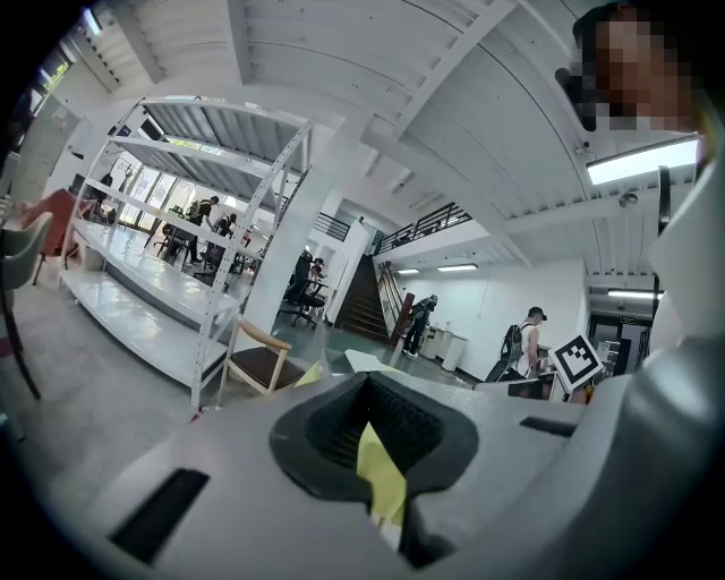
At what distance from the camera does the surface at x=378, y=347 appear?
10.7 feet.
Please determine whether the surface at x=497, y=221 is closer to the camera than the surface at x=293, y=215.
No.
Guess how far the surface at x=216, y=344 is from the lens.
3.9 feet.
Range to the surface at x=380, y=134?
4.7 feet.
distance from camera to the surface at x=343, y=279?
12.1 feet.
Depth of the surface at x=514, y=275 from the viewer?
9.5 feet.
